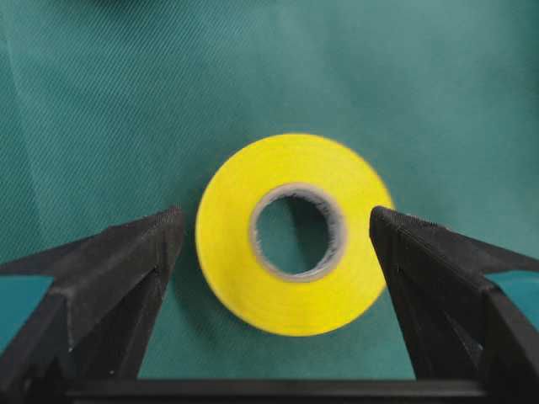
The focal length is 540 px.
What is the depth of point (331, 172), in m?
0.202
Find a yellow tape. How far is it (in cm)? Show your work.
Position in the image: (318, 303)
Opposite edges: (283, 334), (300, 134)
Span in the image = √((300 − 283)² + (334 − 134)²) = 201 px
Physical span ≈ 7.4 cm
Distance from the camera = focal length × physical span / span in the image = 540 × 7.4 / 201 = 19.9 cm
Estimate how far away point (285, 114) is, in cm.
22.2
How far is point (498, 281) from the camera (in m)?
0.095
